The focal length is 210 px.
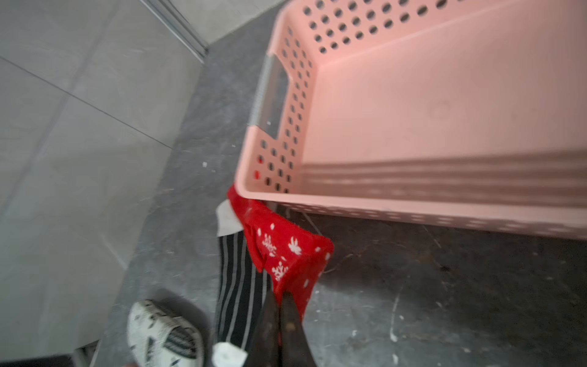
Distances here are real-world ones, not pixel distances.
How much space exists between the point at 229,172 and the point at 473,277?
0.945ft

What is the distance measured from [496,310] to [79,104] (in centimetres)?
64.7

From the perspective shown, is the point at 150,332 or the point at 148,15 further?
the point at 148,15

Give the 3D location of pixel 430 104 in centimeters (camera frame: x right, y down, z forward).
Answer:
(13.4, -6.7, 18.5)

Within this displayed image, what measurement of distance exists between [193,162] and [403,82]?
34.8cm

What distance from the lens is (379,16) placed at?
8.31 inches

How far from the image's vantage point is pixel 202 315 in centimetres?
25.7

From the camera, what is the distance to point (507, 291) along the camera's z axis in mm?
130

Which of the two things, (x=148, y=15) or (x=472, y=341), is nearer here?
(x=472, y=341)

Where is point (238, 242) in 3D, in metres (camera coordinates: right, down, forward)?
(-0.055, 0.068, 0.255)

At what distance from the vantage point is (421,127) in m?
0.18

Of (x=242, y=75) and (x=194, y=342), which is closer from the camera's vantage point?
(x=194, y=342)

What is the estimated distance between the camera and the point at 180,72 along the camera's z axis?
0.56 meters

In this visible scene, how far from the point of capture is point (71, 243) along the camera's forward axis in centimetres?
40.6

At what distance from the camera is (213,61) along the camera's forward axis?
0.49 metres

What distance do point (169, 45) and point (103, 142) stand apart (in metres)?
0.29

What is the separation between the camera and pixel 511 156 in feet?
0.47
